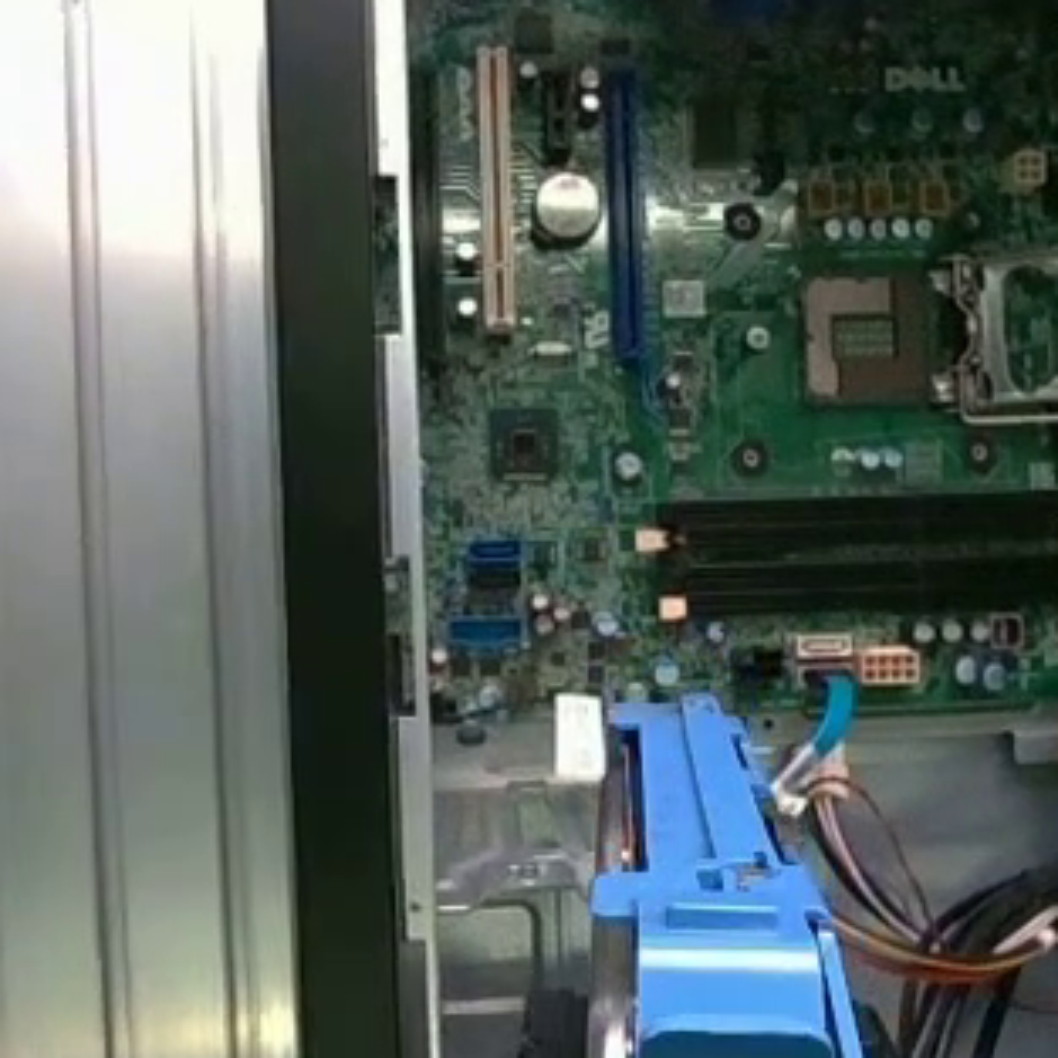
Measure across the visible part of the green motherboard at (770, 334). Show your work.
True span ≈ 21.9 cm
Opposite edges: (770, 21), (770, 704)
Apparent span = 704 - 21 = 683 px
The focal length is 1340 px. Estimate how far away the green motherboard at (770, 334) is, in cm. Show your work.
Depth = focal length · true span / apparent span = 1340 · 21.9 / 683 = 43.0 cm
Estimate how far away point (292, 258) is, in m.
0.259
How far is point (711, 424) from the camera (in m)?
0.425
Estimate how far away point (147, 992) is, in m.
0.426
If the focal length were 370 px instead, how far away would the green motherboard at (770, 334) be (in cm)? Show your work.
Depth = focal length · true span / apparent span = 370 · 21.9 / 683 = 11.9 cm
